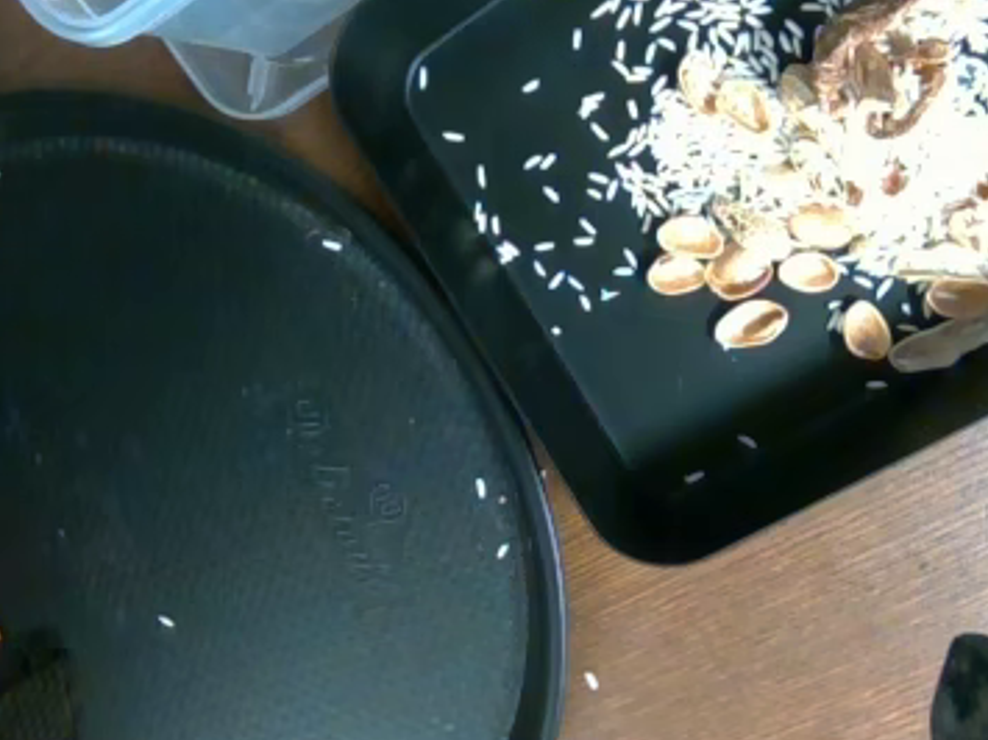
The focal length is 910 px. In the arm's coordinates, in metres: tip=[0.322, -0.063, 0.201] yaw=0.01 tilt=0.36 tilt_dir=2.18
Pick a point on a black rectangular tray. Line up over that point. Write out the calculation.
Black rectangular tray: pixel (697, 435)
Where the gripper would land: (636, 370)
Error right in the image ≈ 0.020 m
Error up in the image ≈ -0.021 m
Image right, in the arm's axes = (cos(yaw), sin(yaw)) = (cos(0.01), sin(0.01)) = (1.000, 0.010)
Image up, in the arm's axes = (-sin(yaw), cos(yaw)) = (-0.010, 1.000)
Move = error right × image right + error up × image up = 0.020 × (1.000, 0.010) + (-0.021) × (-0.010, 1.000) = (0.020, -0.021) m
Target = tip + move = (0.322, -0.063) + (0.020, -0.021) = (0.342, -0.084) m
Length of the move = √(0.020² + (-0.021)²) = 0.029 m
Lined up before moving (within 0.02 m)? 0.029 ≥ 0.02, so no
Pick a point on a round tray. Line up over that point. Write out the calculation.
Round tray: pixel (154, 351)
Where the gripper would land: (636, 370)
Error right in the image ≈ -0.175 m
Error up in the image ≈ 0.000 m
Image right, in the arm's axes = (cos(yaw), sin(yaw)) = (cos(0.01), sin(0.01)) = (1.000, 0.010)
Image up, in the arm's axes = (-sin(yaw), cos(yaw)) = (-0.010, 1.000)
Move = error right × image right + error up × image up = -0.175 × (1.000, 0.010) + 0.000 × (-0.010, 1.000) = (-0.175, -0.002) m
Target = tip + move = (0.322, -0.063) + (-0.175, -0.002) = (0.147, -0.065) m
Length of the move = √((-0.175)² + (-0.002)²) = 0.175 m
Lined up before moving (within 0.02 m)? 0.175 ≥ 0.02, so no
